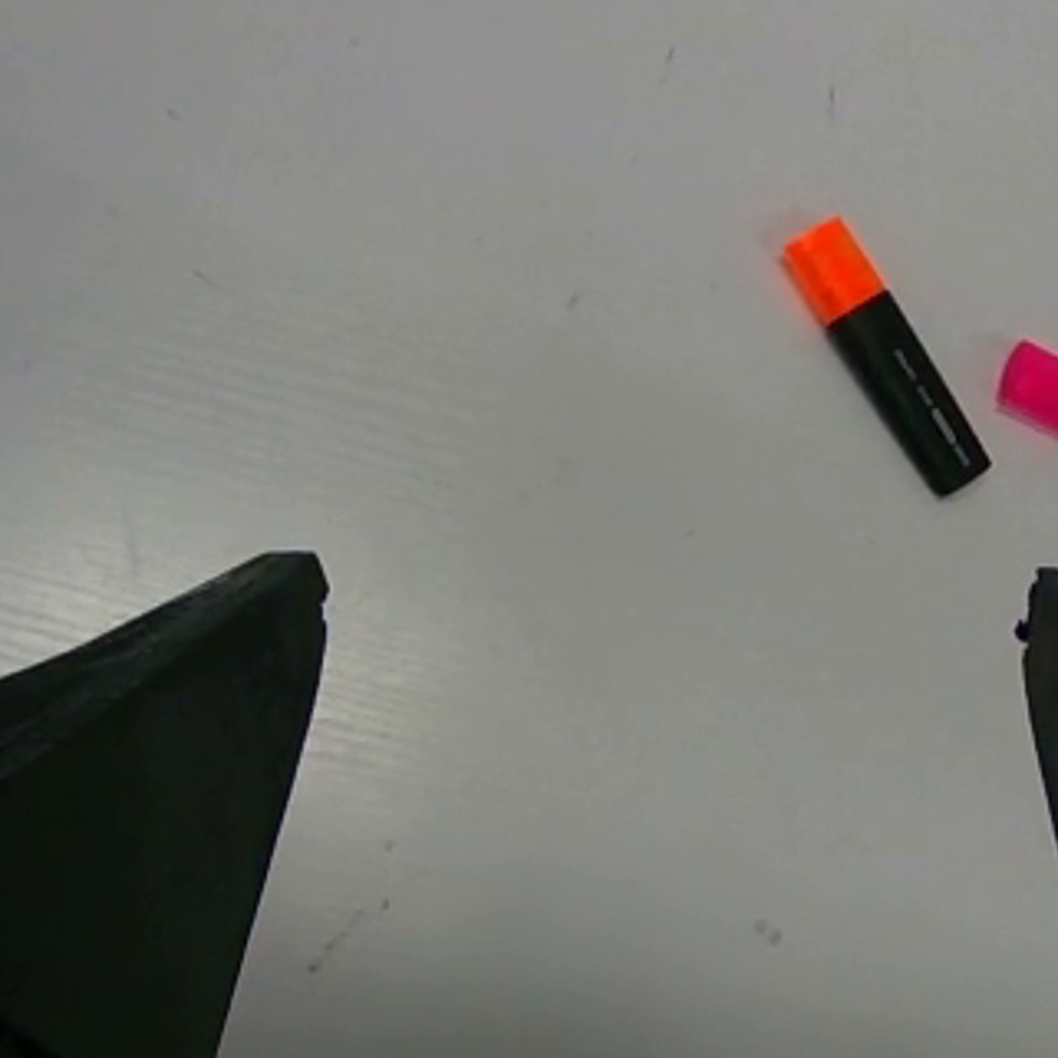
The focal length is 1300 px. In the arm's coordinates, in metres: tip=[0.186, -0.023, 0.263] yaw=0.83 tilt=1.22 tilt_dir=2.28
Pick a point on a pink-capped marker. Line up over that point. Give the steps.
Pink-capped marker: pixel (1043, 387)
Going straight down, the gripper lands at: (424, 758)
Gap right in the picture ~ 0.206 m
Gap up in the picture ~ 0.134 m
Picture right, in the arm's axes = (cos(yaw), sin(yaw)) = (cos(0.83), sin(0.83)) = (0.675, 0.738)
Picture up, in the arm's axes = (-sin(yaw), cos(yaw)) = (-0.738, 0.675)
Move = gap right * picture right + gap up * picture up = 0.206 * (0.675, 0.738) + 0.134 * (-0.738, 0.675) = (0.040, 0.242) m
Goal = tip + move = (0.186, -0.023) + (0.040, 0.242) = (0.226, 0.219) m
Length of the move = sqrt(0.040**2 + 0.242**2) = 0.245 m
Lined up already (within 0.02 m)? 0.245 >= 0.02, so no
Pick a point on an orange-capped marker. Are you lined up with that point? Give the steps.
Orange-capped marker: pixel (845, 294)
Going straight down, the gripper lands at: (424, 758)
Gap right in the picture ~ 0.129 m
Gap up in the picture ~ 0.158 m
Picture right, in the arm's axes = (cos(yaw), sin(yaw)) = (cos(0.83), sin(0.83)) = (0.675, 0.738)
Picture up, in the arm's axes = (-sin(yaw), cos(yaw)) = (-0.738, 0.675)
Move = gap right * picture right + gap up * picture up = 0.129 * (0.675, 0.738) + 0.158 * (-0.738, 0.675) = (-0.030, 0.202) m
Goal = tip + move = (0.186, -0.023) + (-0.030, 0.202) = (0.156, 0.179) m
Length of the move = sqrt((-0.030)**2 + 0.202**2) = 0.204 m
Lined up (within 0.02 m)? 0.204 >= 0.02, so no
